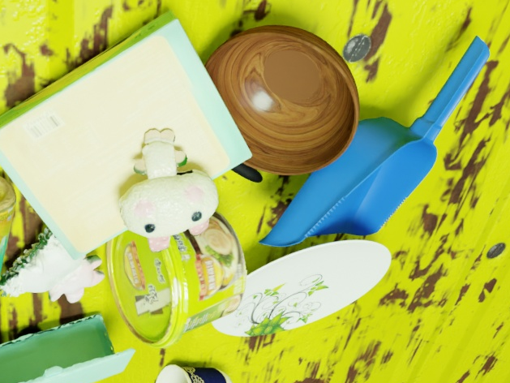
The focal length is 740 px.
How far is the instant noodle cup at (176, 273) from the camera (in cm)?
76.6
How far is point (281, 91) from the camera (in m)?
0.648
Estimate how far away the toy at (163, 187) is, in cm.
64.7
